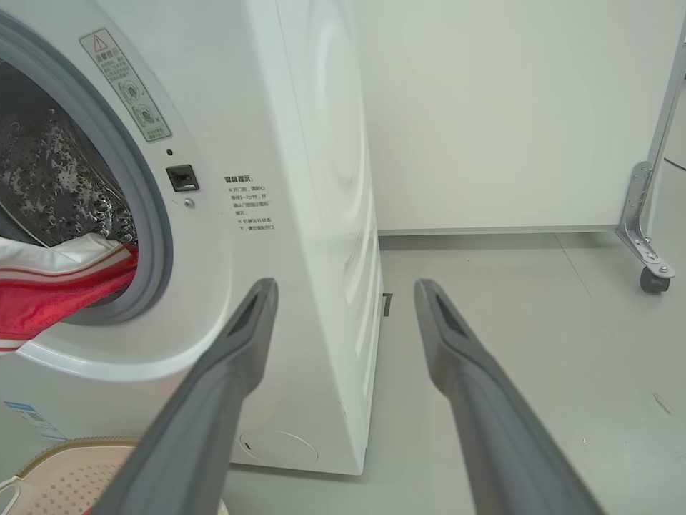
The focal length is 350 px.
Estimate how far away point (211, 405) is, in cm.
6.9
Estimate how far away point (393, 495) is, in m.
0.52
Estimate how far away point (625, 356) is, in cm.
64.8
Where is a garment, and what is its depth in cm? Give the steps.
Pixel: (18, 286)
Edge pixels: (4, 354), (7, 239)
Size in the image = √((7 - 4)² + (354 - 239)²) = 115 px
True size ≈ 10.5 cm
Depth = focal length × true size / size in the image = 350 × 10.5 / 115 = 32.0 cm
